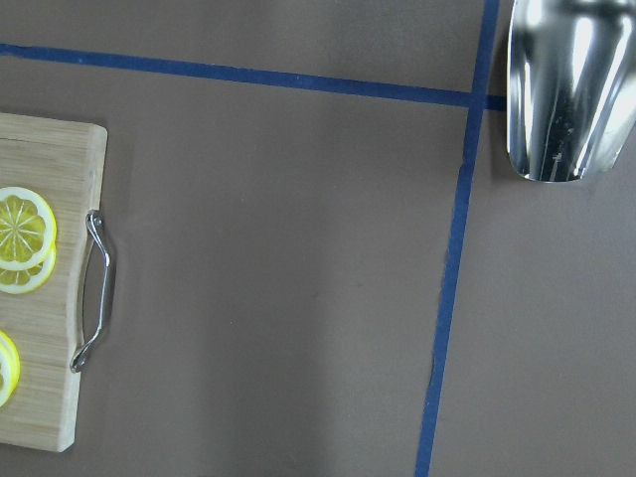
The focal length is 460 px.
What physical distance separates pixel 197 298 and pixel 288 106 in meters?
0.155

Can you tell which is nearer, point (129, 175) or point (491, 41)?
point (491, 41)

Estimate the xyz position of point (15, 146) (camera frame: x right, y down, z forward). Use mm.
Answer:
(-218, -65, 329)

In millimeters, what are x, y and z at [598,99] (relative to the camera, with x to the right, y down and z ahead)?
(181, -89, 297)

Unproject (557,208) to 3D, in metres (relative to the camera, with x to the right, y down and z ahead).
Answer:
(0.166, -0.020, 0.319)

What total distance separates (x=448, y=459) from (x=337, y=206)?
199mm

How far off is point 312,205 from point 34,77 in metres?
0.230

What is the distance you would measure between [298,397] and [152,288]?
0.134 meters

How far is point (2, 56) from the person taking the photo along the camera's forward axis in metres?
0.344

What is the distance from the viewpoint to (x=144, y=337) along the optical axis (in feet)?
1.126

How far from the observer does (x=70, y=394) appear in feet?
1.104

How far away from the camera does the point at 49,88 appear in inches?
13.46

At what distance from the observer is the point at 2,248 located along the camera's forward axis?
324 mm

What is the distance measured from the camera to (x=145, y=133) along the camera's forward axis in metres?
0.338

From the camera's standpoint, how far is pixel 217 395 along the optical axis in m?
0.341

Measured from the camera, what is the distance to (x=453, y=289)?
1.069 ft

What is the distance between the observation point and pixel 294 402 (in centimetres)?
33.7

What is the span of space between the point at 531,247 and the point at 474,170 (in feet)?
0.220

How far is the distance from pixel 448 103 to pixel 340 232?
0.117m

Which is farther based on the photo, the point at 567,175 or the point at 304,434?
the point at 304,434
